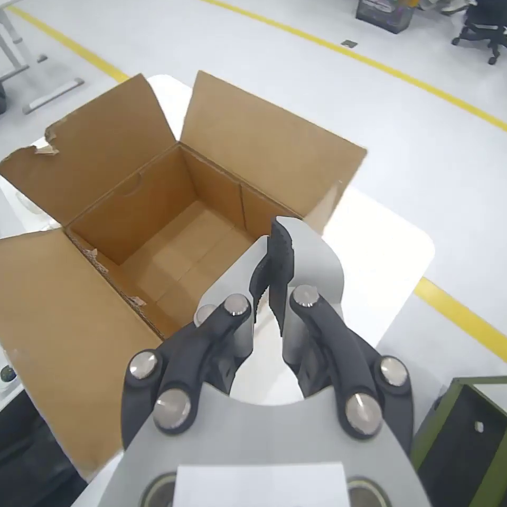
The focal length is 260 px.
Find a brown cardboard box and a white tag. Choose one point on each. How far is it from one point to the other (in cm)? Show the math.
Brown cardboard box: pixel (155, 215), depth ≈ 50.5 cm
White tag: pixel (296, 494), depth ≈ 4.6 cm
Difference across the image ≈ 25.4 cm
Depth difference = 50.5 − 4.6 = 45.9 cm
Total distance = √(difference across the image² + depth difference²) = √(25.4² + 45.9²) = 52.5 cm
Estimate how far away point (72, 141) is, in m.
0.327
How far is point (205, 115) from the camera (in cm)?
41.5
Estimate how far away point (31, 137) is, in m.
1.587
